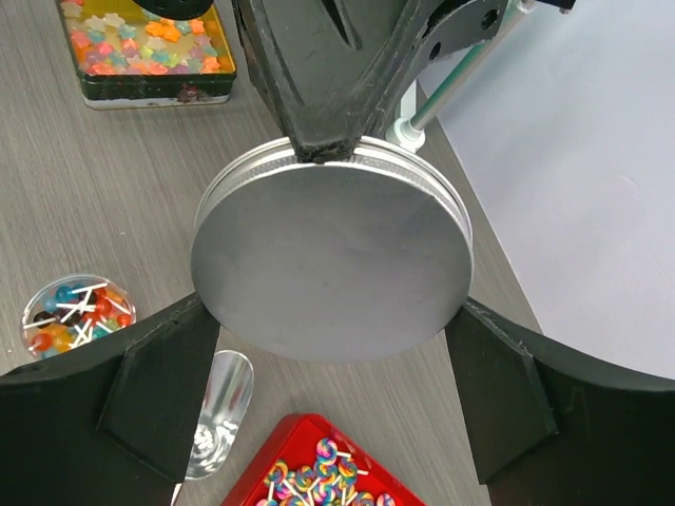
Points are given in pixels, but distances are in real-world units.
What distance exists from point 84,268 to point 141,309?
68 mm

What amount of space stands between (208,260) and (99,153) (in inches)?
16.53

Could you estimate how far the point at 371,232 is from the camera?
0.347 feet

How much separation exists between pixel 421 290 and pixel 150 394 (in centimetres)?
7.5

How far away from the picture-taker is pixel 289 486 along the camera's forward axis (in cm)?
40.6

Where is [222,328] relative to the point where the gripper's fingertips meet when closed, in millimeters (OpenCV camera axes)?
(-124, 64, 297)

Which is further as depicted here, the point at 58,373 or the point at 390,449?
the point at 390,449

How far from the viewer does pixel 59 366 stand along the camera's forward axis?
7.7cm

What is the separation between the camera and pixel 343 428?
465 mm

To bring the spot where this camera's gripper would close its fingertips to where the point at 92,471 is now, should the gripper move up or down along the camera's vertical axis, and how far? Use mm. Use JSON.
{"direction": "down", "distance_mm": 22}

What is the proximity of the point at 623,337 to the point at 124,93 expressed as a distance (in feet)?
2.292

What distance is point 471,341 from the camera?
4.70 inches

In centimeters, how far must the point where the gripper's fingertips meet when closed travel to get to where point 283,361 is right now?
33.5

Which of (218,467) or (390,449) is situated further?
(390,449)

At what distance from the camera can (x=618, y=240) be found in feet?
1.730

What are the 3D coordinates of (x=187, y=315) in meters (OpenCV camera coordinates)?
(-0.044, 0.018, 0.118)

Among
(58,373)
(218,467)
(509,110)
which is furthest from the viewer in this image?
(509,110)

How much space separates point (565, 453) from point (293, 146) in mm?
83

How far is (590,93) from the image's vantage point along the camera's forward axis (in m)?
0.511

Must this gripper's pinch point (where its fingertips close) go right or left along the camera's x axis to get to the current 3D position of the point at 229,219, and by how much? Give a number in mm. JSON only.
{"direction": "left", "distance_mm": 25}

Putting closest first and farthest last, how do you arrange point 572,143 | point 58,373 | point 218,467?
point 58,373 < point 218,467 < point 572,143

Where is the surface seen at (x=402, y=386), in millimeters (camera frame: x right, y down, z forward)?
(79, 167, 514)

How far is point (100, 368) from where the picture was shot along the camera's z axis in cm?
7.7

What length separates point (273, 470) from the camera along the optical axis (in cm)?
40.7

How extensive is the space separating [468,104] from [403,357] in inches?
16.34

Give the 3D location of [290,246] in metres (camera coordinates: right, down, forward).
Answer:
(-0.013, -0.002, 0.109)
